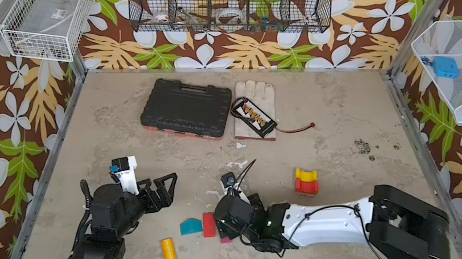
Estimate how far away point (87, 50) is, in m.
1.193
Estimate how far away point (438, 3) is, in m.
1.017
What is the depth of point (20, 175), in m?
0.896
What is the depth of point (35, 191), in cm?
97.6
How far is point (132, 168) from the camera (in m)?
0.753
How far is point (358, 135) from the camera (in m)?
1.059
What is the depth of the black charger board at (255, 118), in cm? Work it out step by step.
Edges: (240, 103), (270, 133)
Physical size ≈ 13.8 cm
Size in pixels = √((270 − 240)² + (133 − 103)²) = 42 px
Focal length ≈ 330 px
Depth = focal length × physical size ÷ size in pixels = 330 × 13.8 ÷ 42 = 108.4 cm
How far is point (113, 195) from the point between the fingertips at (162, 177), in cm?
19.7
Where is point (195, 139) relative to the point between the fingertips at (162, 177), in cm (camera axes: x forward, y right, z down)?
18.8, 6.9, -7.8
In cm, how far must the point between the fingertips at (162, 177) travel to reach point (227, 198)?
22.1
